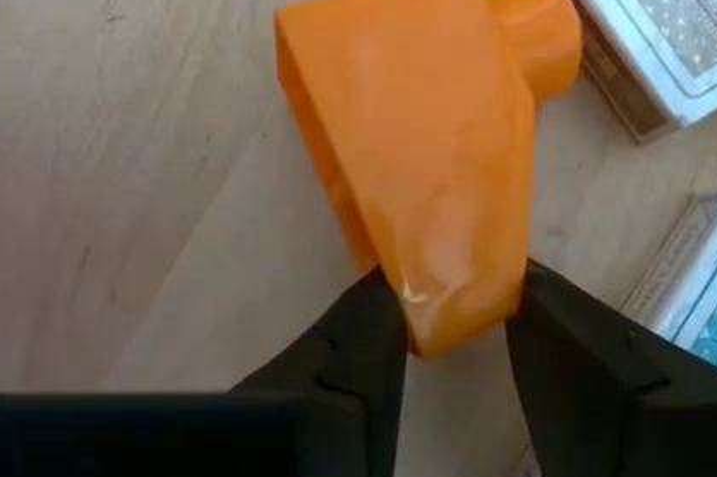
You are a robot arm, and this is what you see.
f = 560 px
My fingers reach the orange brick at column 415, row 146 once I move 0.3 in left, 1.1 in up and 0.2 in back.
